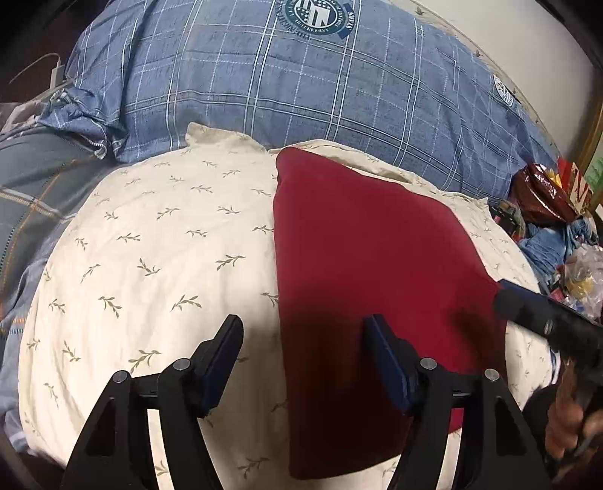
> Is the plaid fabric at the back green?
No, it's blue with white lines.
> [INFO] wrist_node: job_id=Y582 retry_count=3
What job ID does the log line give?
The job ID in the log line is Y582.
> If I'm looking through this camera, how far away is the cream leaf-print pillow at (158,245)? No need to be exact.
19 cm.
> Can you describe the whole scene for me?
A dark red piece of fabric lies on a cream cloth printed with small leafy sprigs, with blue plaid fabric behind it. Black gripper fingers reach in from the bottom, and another dark tool held by a hand comes in from the right. Assorted items, including something shiny and brown, are piled at the right edge.
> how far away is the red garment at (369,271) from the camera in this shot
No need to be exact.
15 cm.
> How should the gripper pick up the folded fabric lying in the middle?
Pinch an edge gently and lift slowly.
